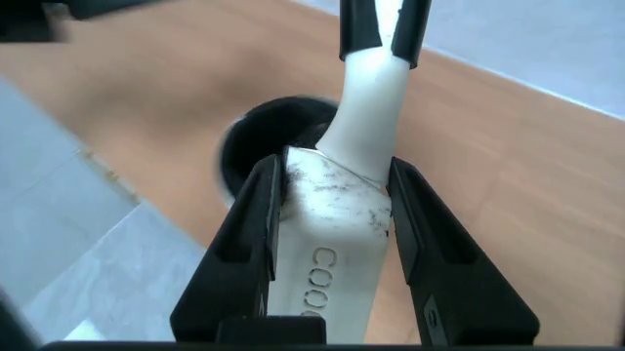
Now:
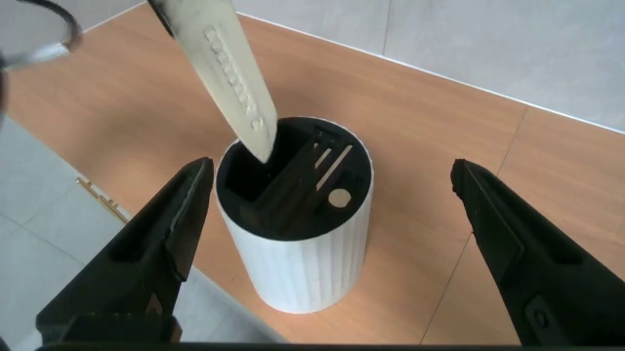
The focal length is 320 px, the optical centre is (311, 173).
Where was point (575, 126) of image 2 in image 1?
[587, 115]
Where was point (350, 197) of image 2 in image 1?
hidden
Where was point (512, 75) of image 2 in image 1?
[526, 59]
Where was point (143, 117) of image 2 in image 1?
[144, 87]
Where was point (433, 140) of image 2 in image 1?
[440, 124]
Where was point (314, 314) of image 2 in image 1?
hidden
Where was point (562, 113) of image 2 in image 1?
[575, 101]
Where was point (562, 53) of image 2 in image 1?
[582, 37]
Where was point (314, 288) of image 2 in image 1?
hidden
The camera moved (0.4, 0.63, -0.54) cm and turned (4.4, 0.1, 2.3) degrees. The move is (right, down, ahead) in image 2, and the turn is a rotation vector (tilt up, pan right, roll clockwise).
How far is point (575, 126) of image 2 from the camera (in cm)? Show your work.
Match in image 1: (587, 115)
Lens distortion: small
With the camera's turn undone = (587, 115) rotated by (-4.4, -0.1, -2.3) degrees = (581, 129)
Shift in x = 581 - 575 = 6 px, too small to triangulate
Depth by eye ~ 56.4 cm
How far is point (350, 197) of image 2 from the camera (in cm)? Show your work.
Match in image 1: hidden, so can't triangulate
Depth by eye ~ 29.0 cm
